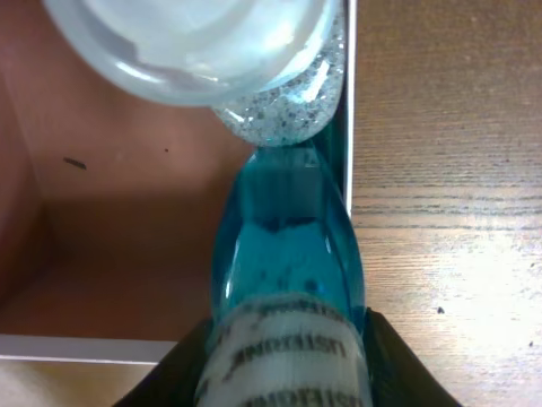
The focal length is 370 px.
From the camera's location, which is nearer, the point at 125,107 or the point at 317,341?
the point at 317,341

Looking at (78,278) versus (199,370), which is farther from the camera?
(78,278)

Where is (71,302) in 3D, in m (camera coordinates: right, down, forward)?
(-0.114, 0.057, 0.210)

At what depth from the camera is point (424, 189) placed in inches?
8.64

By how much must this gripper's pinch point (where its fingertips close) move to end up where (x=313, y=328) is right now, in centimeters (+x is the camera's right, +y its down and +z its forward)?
(0.7, -1.2, -2.8)

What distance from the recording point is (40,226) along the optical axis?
243 mm

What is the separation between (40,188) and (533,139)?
0.303 meters

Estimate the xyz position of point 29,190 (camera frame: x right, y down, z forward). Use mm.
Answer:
(-154, -8, 234)

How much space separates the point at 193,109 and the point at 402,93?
11.7cm

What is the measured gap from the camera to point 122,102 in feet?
0.701

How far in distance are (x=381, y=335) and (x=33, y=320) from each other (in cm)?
19.4

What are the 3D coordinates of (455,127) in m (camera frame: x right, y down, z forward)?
(0.103, -0.043, 0.203)

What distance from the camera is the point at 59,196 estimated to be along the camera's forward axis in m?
0.243

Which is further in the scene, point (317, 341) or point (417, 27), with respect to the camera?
point (417, 27)

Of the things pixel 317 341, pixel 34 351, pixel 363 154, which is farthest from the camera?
pixel 363 154

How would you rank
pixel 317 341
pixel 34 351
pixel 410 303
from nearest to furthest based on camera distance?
pixel 317 341, pixel 34 351, pixel 410 303

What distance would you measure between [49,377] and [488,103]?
1.297 feet

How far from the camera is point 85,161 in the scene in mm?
231

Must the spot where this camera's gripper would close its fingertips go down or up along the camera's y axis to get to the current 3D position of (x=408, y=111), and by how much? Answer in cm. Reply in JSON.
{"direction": "up", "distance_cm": 8.6}

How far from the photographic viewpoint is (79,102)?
0.216 m

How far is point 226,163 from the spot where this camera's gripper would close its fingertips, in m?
0.144

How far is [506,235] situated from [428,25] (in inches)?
5.36

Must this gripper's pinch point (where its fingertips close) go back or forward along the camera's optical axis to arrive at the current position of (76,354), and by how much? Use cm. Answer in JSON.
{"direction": "forward", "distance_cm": 7.8}

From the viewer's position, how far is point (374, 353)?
0.077m

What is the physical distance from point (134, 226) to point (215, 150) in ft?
0.258

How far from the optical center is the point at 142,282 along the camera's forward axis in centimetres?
23.0

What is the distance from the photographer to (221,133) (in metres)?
0.216
